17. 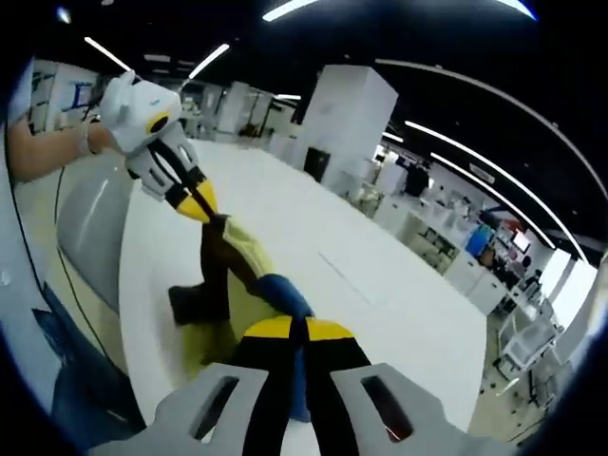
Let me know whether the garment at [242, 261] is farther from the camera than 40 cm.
nope
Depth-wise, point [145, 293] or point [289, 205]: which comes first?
Point [145, 293] is closest.
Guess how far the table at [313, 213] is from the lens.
Estimated at 93.6 cm.
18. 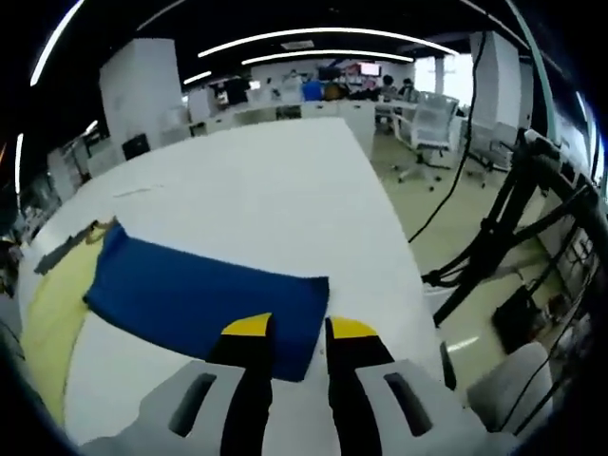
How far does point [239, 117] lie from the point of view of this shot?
About 214.7 cm.
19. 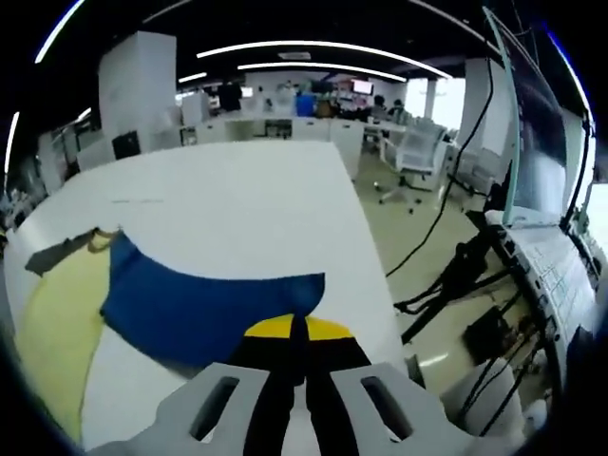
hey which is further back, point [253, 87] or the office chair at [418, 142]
Point [253, 87] is more distant.
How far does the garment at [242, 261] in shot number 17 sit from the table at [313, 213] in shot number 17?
About 77.7 cm apart.
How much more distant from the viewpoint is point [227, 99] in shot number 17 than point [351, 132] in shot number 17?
Roughly 318.9 cm.
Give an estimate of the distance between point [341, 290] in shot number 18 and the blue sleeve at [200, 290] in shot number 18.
That's roughly 12.7 cm.
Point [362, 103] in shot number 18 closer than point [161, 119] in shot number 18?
yep
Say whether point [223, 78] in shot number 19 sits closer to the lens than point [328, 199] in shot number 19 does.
nope
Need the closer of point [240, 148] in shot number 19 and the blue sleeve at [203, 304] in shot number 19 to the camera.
The blue sleeve at [203, 304] in shot number 19, it seems.
